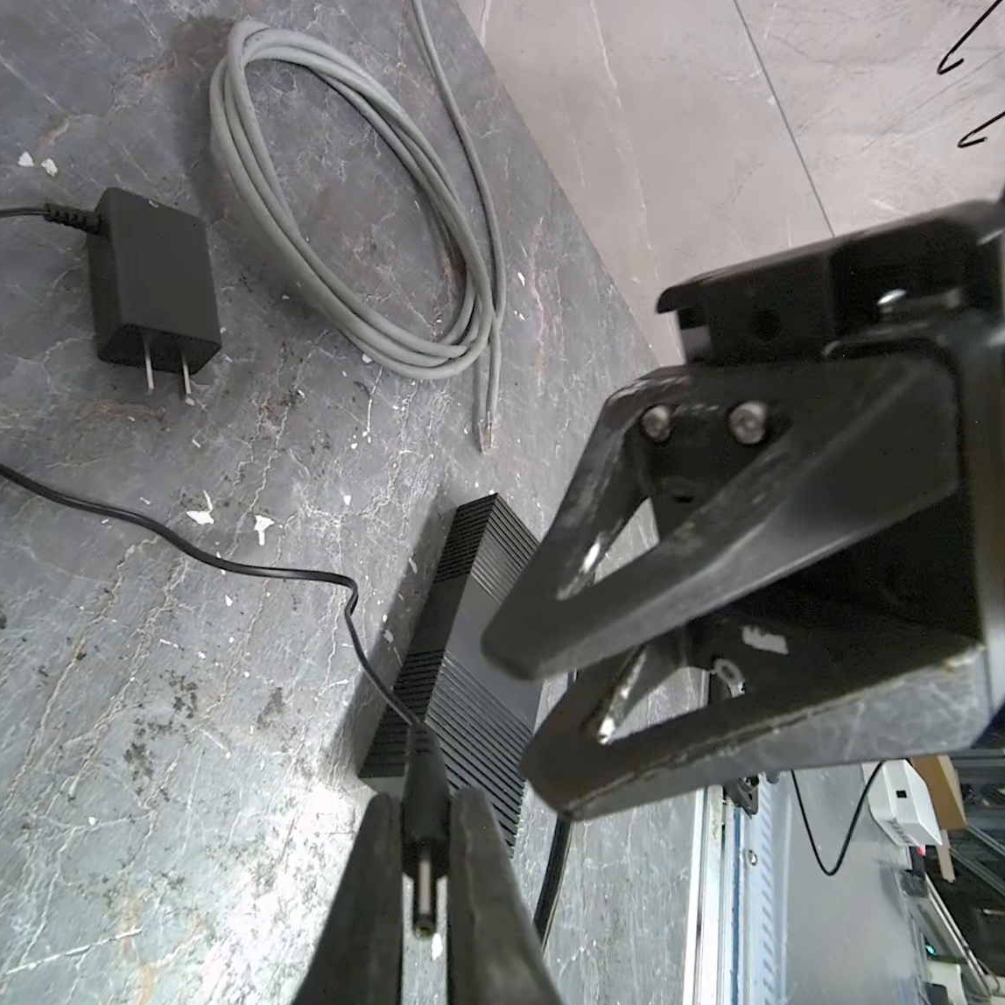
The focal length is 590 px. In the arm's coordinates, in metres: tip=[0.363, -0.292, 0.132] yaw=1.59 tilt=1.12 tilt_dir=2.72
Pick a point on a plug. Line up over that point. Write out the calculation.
Plug: at (424, 819)
Where the gripper would land: (148, 837)
Error right in the image ≈ -0.010 m, ignoring height (the point only appears right of the landing spot because of the viewpoint)
Error up in the image ≈ 0.002 m
Image right, in the arm's axes = (cos(yaw), sin(yaw)) = (cos(1.59), sin(1.59)) = (-0.019, 1.000)
Image up, in the arm's axes = (-sin(yaw), cos(yaw)) = (-1.000, -0.019)
Move = error right · image right + error up · image up = -0.010 · (-0.019, 1.000) + 0.002 · (-1.000, -0.019) = (-0.002, -0.010) m
Goal = tip + move = (0.363, -0.292) + (-0.002, -0.010) = (0.361, -0.302) m
Length of the move = √((-0.002)² + (-0.010)²) = 0.010 m
Lined up before moving (within 0.02 m)? 0.010 < 0.02, so yes
